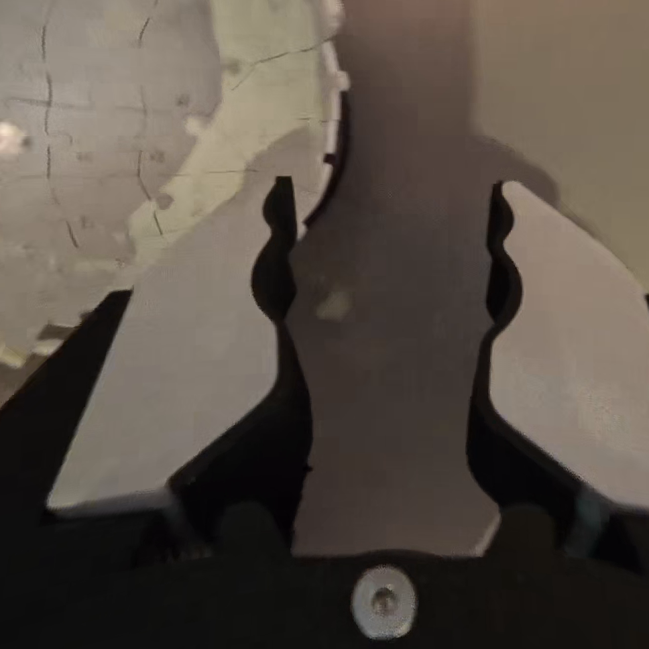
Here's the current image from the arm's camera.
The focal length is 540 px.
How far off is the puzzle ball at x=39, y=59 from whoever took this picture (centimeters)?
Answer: 9.1 centimeters
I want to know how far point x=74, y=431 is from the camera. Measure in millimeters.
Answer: 75 millimeters
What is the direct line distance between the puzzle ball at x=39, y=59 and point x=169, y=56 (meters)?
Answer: 0.032 meters
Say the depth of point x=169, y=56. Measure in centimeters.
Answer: 11.5 centimeters
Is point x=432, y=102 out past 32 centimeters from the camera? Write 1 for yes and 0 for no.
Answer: 0
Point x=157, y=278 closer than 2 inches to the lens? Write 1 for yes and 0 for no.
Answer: 0
